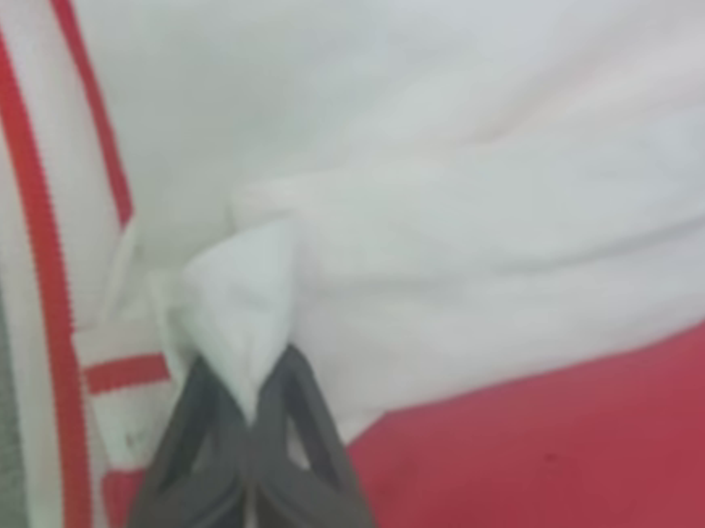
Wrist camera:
* **depth reading for point <586, 207>:** 12 cm
* **depth reading for point <699, 364>:** 13 cm
* **depth reading for point <403, 0>:** 11 cm
* **depth reading for point <608, 147>:** 12 cm
* **depth reading for point <516, 65>:** 12 cm
* **depth reading for point <341, 296>:** 11 cm
* **line length point <341, 296> to point <699, 364>:** 7 cm
